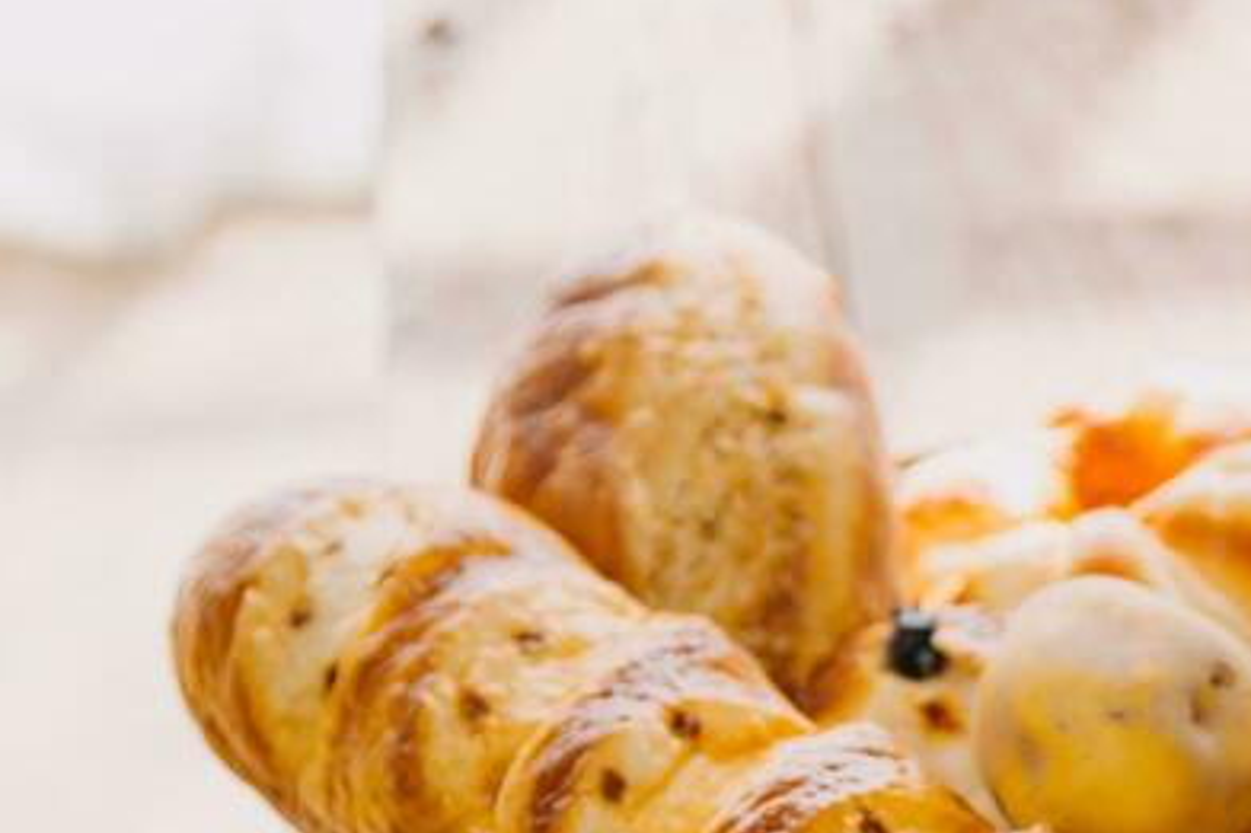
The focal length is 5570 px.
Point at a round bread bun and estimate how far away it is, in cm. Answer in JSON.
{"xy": [710, 445], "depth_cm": 155.2}
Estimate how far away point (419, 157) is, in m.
2.03
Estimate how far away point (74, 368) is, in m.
3.42
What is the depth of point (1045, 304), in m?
1.90
